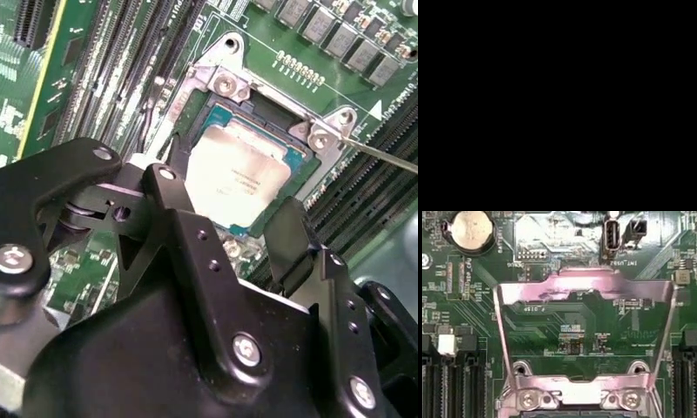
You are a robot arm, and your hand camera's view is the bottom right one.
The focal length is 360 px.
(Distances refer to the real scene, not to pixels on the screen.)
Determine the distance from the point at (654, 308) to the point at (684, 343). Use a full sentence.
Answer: Going straight from the point at (654, 308) to the point at (684, 343) covers 2.5 cm.
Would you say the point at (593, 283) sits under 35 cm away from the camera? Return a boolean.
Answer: true
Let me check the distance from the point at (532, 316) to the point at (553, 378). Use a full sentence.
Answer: The distance from the point at (532, 316) to the point at (553, 378) is 3.1 cm.
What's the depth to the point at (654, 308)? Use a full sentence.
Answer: The photo places the point at (654, 308) at a depth of 17.1 cm.
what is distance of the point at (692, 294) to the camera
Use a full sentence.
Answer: Looking through the camera, the point at (692, 294) is about 17.2 cm away.
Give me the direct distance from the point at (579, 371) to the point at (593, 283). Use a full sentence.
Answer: A string stretched from the point at (579, 371) to the point at (593, 283) would measure 4.2 cm.
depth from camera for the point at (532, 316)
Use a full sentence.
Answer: From the viewpoint of this photo, the point at (532, 316) is 17.1 cm away.
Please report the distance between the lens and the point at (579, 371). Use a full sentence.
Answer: The depth of the point at (579, 371) is 16.8 cm.
